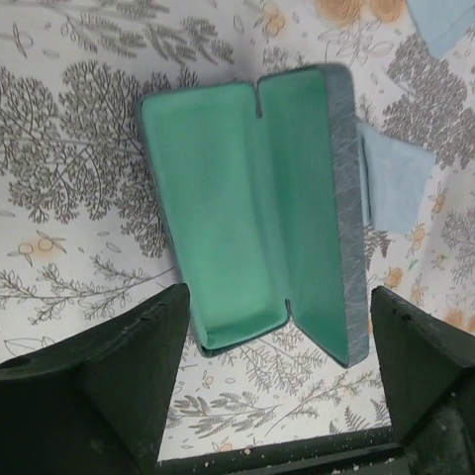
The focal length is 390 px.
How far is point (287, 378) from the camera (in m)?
0.307
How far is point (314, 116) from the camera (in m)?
0.177
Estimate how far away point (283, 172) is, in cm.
22.4
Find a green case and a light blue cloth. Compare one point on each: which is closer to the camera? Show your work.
Green case: at (255, 168), depth ~ 24.3 cm
Light blue cloth: at (396, 167), depth ~ 30.4 cm
Depths: 24.3 < 30.4
Answer: green case
